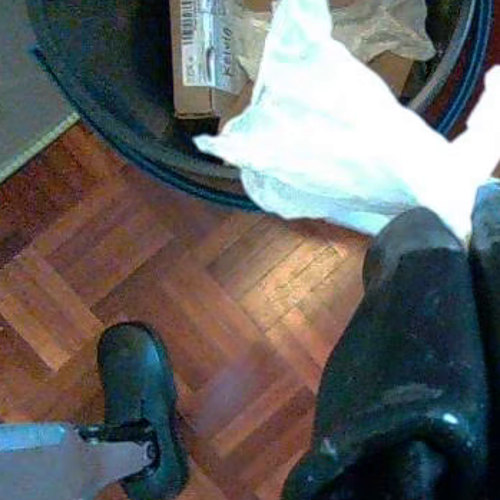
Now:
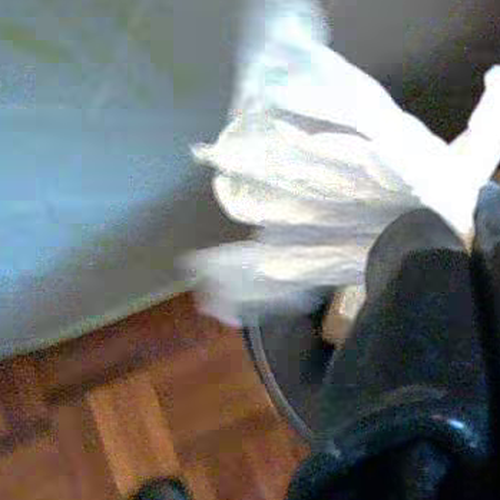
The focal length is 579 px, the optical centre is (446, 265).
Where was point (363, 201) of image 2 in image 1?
moved
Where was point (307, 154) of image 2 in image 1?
moved
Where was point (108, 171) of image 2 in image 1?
out of view
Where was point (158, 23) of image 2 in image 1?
out of view
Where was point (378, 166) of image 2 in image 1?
moved
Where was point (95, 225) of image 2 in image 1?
out of view
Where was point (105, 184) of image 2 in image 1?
out of view
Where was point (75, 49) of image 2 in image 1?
out of view
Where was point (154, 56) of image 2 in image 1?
out of view
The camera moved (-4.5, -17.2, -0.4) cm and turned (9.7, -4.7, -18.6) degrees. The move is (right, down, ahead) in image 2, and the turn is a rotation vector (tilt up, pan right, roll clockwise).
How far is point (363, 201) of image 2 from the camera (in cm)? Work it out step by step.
In image 1: it moved, so can't triangulate
Depth ≈ 10.6 cm
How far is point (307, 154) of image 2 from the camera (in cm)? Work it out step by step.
In image 1: it moved, so can't triangulate
Depth ≈ 10.7 cm
